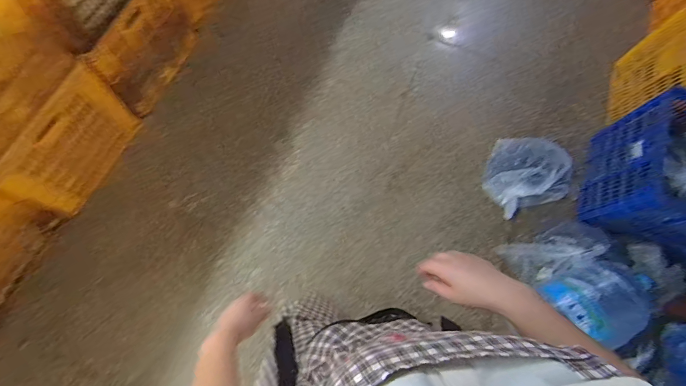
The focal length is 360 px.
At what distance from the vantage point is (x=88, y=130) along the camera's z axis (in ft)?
4.188

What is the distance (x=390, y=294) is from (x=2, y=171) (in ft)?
4.387

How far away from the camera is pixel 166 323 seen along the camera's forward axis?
1.364 meters

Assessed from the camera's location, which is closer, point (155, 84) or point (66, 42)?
point (66, 42)

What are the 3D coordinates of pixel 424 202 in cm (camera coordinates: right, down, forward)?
(34.7, 4.0, 153.8)

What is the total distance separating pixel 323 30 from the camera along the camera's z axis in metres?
1.762

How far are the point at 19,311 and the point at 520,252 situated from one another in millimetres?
1880

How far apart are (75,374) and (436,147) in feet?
5.396

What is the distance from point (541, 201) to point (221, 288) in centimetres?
134.3

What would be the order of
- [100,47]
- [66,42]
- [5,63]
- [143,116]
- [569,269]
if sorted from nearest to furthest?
[5,63] → [66,42] → [100,47] → [569,269] → [143,116]

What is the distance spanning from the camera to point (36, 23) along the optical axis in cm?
98.5

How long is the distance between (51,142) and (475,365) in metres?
1.429

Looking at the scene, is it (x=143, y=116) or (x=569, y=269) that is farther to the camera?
(x=143, y=116)

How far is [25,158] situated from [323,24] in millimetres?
1318

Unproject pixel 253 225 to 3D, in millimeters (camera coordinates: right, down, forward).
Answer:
(-361, 129, 1446)

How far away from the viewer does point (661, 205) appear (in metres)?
1.279

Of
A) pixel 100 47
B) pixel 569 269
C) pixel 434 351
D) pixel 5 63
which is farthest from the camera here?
pixel 569 269

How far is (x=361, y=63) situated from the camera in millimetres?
1675

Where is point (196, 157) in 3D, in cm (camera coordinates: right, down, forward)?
(-62.6, -15.4, 154.2)

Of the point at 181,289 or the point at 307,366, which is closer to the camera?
the point at 307,366

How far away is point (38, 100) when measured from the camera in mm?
1091

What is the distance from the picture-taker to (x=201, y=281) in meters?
1.398

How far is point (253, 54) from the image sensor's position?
174.7 cm
